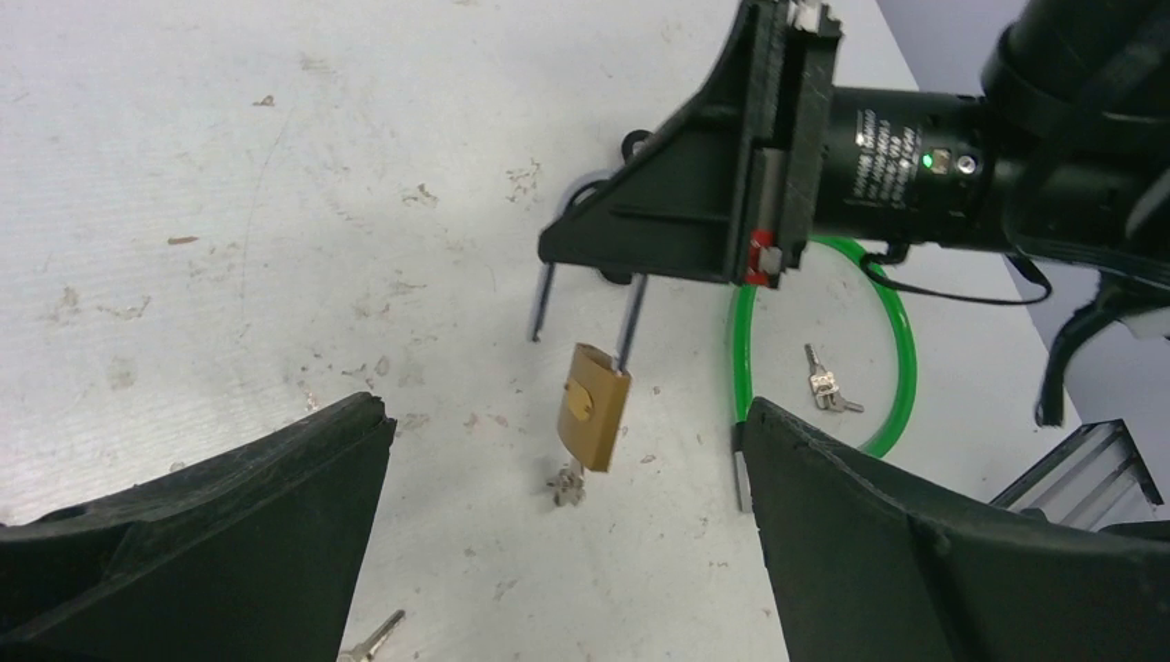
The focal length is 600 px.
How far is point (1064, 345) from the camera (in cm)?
21.7
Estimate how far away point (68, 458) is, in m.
0.246
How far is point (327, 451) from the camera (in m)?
0.113
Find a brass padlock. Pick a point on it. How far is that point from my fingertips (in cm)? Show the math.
Where the fingertips would meet: at (561, 406), depth ≈ 14.9 cm
Brass padlock: at (591, 403), depth ≈ 26.6 cm
Ahead = object depth − fingertip depth = 26.6 − 14.9 = 11.7 cm
Right of the fingertips ≈ 0.9 cm
Down from the fingertips ≈ 1.2 cm
Total distance = √(ahead² + right² + down²) = √(11.7² + 0.9² + 1.2²) = 11.8 cm
